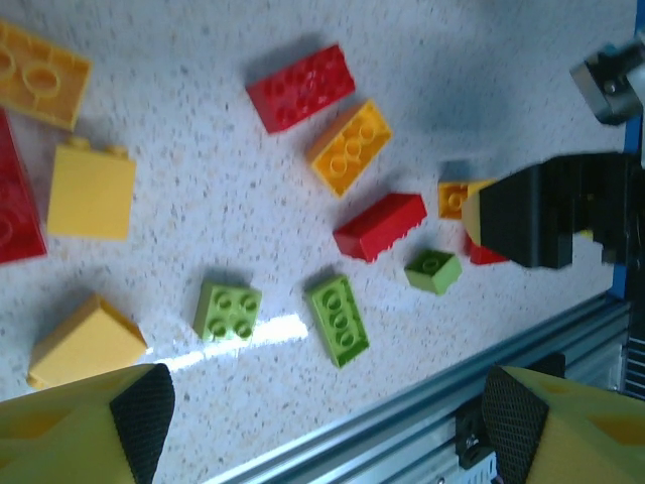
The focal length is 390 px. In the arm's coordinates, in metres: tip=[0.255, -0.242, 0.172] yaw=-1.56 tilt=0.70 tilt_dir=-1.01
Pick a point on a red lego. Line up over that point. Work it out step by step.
Red lego: pixel (18, 217)
Where the gripper would land: (166, 271)
Error right in the picture ~ -0.064 m
Error up in the picture ~ 0.035 m
Picture right, in the arm's axes = (cos(yaw), sin(yaw)) = (cos(-1.56), sin(-1.56)) = (0.011, -1.000)
Picture up, in the arm's axes = (-sin(yaw), cos(yaw)) = (1.000, 0.011)
Move = error right * picture right + error up * picture up = -0.064 * (0.011, -1.000) + 0.035 * (1.000, 0.011) = (0.034, 0.064) m
Target = tip + move = (0.255, -0.242) + (0.034, 0.064) = (0.289, -0.178) m
Distance to move = sqrt(0.034**2 + 0.064**2) = 0.072 m
Already lined up (within 0.02 m)? 0.072 >= 0.02, so no
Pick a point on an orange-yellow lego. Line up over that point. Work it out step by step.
Orange-yellow lego: pixel (35, 73)
Where the gripper would land: (166, 271)
Error right in the picture ~ -0.053 m
Error up in the picture ~ 0.096 m
Picture right, in the arm's axes = (cos(yaw), sin(yaw)) = (cos(-1.56), sin(-1.56)) = (0.011, -1.000)
Picture up, in the arm's axes = (-sin(yaw), cos(yaw)) = (1.000, 0.011)
Move = error right * picture right + error up * picture up = -0.053 * (0.011, -1.000) + 0.096 * (1.000, 0.011) = (0.095, 0.054) m
Target = tip + move = (0.255, -0.242) + (0.095, 0.054) = (0.350, -0.188) m
Distance to move = sqrt(0.095**2 + 0.054**2) = 0.109 m
Already lined up (within 0.02 m)? 0.109 >= 0.02, so no
